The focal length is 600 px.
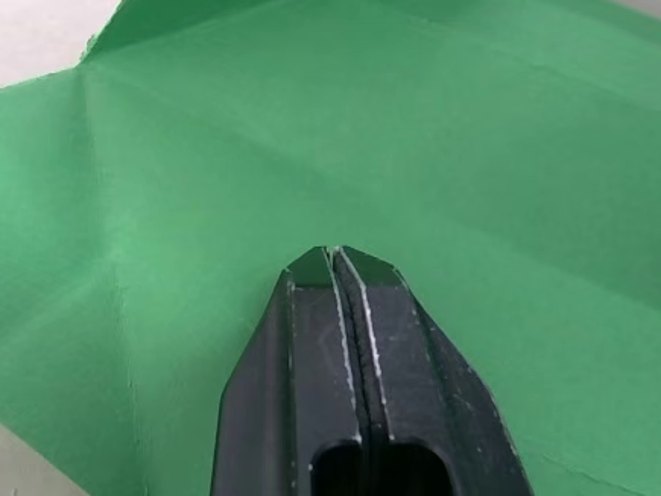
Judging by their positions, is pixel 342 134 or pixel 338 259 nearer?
pixel 338 259

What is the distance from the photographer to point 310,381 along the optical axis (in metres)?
0.062

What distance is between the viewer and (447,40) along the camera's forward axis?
0.142 metres

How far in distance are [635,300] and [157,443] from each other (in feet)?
0.285

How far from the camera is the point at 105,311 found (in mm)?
93

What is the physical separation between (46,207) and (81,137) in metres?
0.018

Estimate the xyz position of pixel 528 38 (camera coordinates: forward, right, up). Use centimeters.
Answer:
(14.5, 4.7, 5.0)

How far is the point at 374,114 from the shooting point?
128 millimetres

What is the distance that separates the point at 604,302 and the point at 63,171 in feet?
0.331

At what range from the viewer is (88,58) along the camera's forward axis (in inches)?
4.92

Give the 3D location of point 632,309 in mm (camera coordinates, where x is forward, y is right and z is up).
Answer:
(111, 54, -11)

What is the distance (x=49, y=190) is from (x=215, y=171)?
30 mm

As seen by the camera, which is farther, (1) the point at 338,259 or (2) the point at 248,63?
(2) the point at 248,63

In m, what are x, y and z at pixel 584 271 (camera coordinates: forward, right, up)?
(0.114, 0.047, -0.004)

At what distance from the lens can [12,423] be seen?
84 millimetres

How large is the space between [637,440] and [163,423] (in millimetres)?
72

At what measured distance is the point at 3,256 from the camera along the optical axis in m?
0.094

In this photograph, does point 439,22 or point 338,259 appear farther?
point 439,22

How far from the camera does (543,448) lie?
9.3cm

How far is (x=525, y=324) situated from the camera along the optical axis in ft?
0.348
